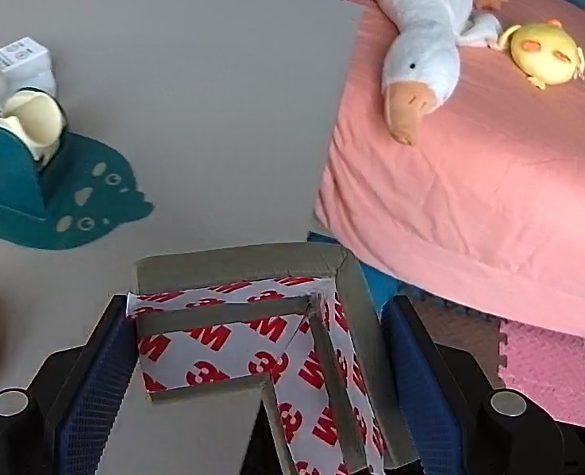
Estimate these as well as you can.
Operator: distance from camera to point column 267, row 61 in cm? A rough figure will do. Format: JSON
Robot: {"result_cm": 33}
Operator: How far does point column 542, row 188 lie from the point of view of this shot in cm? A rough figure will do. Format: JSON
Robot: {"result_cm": 85}
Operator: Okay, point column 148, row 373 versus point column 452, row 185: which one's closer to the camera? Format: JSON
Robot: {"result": "point column 148, row 373"}
